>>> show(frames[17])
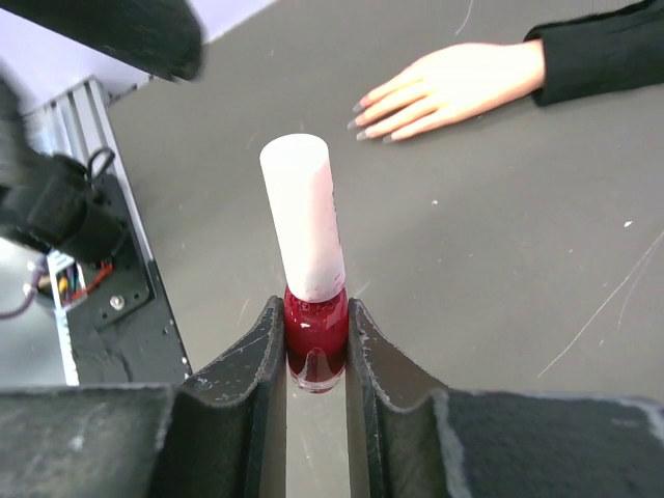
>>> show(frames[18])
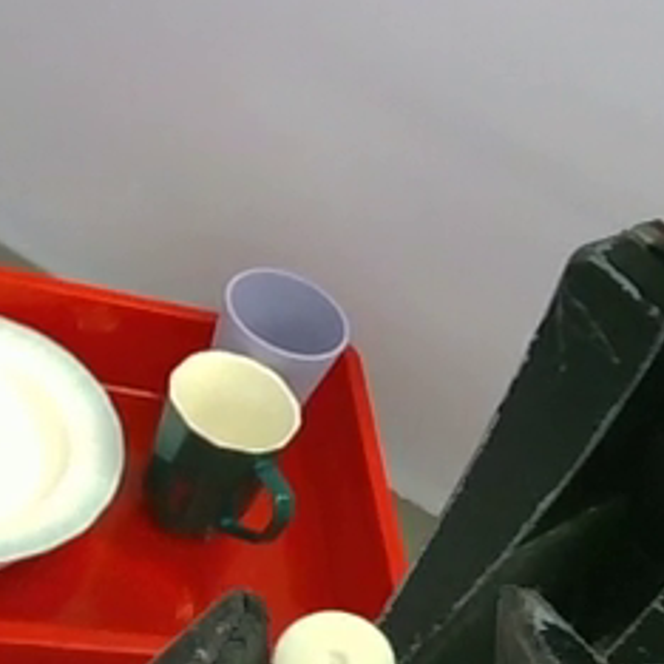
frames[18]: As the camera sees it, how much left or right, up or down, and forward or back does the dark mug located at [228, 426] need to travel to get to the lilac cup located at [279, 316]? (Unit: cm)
right: 2.3 centimeters / up: 8.2 centimeters / forward: 9.9 centimeters
